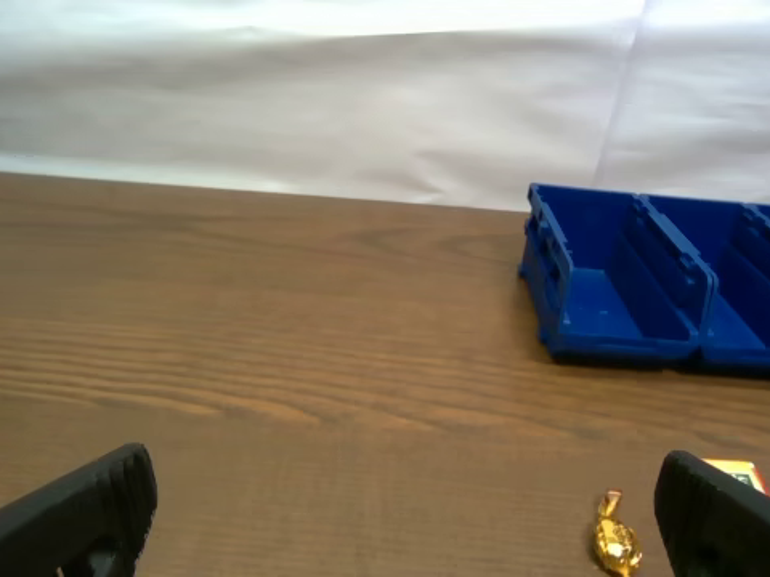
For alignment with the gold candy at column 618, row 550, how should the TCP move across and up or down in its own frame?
10.1 centimeters to the right, then 14.9 centimeters down
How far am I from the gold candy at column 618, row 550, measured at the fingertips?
20.7 centimeters
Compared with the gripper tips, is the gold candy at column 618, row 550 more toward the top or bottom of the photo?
bottom
